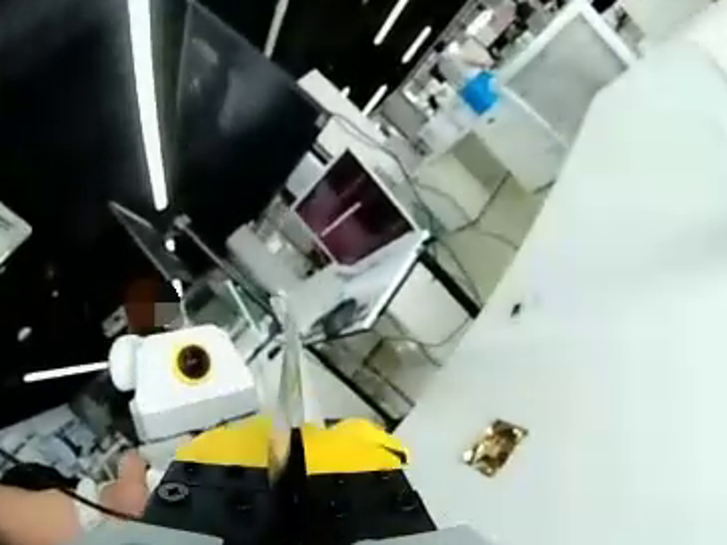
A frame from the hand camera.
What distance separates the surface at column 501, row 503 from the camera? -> Roughly 33.9 cm from the viewpoint.
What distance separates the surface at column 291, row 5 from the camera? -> Roughly 329.1 cm from the viewpoint.
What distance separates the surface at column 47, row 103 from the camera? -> Roughly 193.0 cm from the viewpoint.
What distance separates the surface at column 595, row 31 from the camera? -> Roughly 95.8 cm from the viewpoint.
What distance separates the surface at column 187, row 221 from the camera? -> Roughly 158.1 cm from the viewpoint.
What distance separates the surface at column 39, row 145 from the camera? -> Roughly 213.7 cm from the viewpoint.
